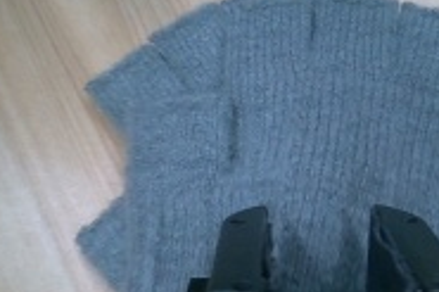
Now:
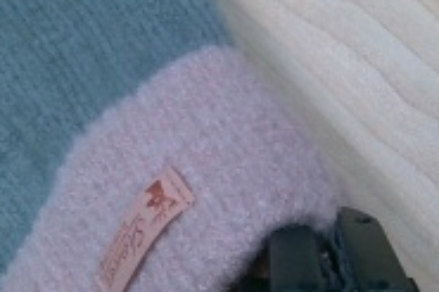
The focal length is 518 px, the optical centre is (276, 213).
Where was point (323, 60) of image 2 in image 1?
out of view
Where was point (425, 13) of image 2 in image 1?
out of view
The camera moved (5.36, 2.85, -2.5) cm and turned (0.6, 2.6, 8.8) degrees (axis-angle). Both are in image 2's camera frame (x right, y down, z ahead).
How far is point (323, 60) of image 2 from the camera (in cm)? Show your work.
In image 1: out of view, so can't triangulate
Depth by eye: about 17.1 cm
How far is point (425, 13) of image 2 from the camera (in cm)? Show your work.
In image 1: out of view, so can't triangulate
Depth by eye: about 17.2 cm
